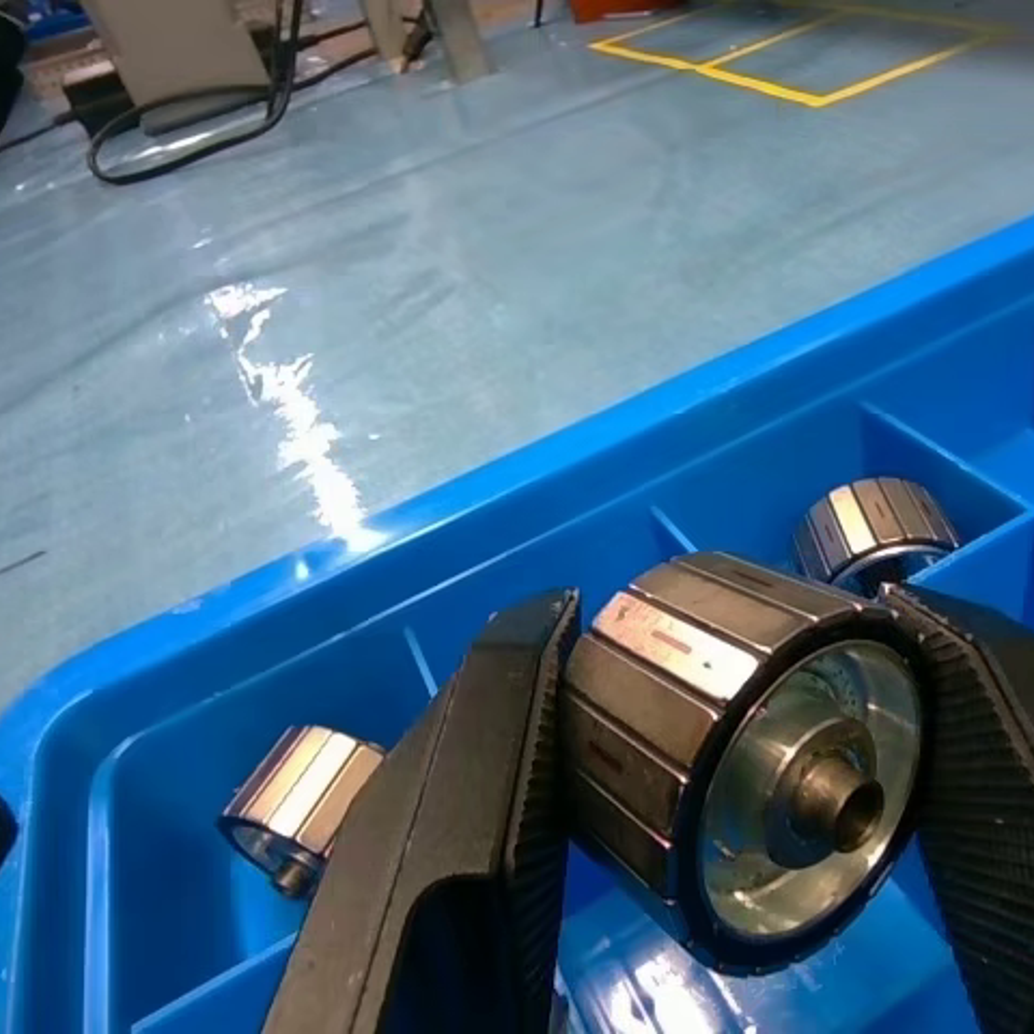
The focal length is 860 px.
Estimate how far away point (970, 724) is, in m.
0.075
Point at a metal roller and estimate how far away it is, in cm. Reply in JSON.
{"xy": [742, 716], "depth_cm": 7.0}
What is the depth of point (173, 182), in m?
0.623
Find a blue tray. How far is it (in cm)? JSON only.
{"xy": [991, 378], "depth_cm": 19.8}
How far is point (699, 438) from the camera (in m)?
0.168
